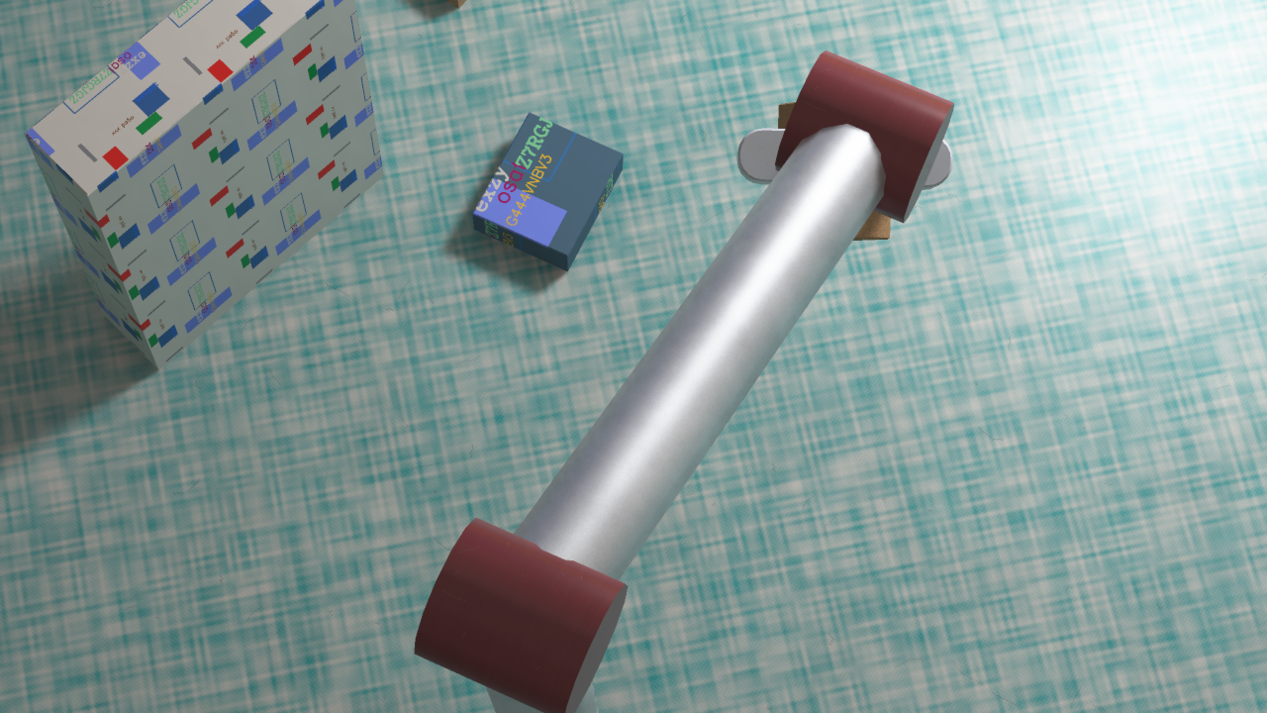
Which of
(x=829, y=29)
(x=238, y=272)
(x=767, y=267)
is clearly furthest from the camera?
(x=829, y=29)

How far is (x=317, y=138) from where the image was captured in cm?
170.5

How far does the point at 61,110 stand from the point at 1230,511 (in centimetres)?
78.0

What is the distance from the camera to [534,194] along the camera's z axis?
1.800 m

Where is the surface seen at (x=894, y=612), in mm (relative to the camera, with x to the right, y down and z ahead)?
(166, 163, 1725)

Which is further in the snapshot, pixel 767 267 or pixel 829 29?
pixel 829 29

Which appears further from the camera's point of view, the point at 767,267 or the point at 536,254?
the point at 536,254

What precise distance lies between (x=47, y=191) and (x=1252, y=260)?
2.663 feet

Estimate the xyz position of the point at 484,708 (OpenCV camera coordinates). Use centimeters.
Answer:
(-9.3, 22.1, 169.8)

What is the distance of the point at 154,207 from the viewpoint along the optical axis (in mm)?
1601

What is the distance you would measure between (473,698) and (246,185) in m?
0.350

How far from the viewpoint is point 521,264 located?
1.810 metres

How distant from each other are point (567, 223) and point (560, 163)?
4.4cm

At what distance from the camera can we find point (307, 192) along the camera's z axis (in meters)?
1.754

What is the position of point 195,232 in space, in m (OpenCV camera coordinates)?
(-0.270, -0.076, 1.668)

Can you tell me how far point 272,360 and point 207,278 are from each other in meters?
0.081

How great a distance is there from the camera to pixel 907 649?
171.7 centimetres

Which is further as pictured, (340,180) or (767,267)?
(340,180)

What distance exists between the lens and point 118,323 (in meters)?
1.768

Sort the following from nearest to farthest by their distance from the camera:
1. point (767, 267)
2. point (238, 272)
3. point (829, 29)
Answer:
point (767, 267) < point (238, 272) < point (829, 29)

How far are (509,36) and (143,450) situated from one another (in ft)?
1.256

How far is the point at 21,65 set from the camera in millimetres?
1859

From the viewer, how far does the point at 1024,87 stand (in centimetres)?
186.4
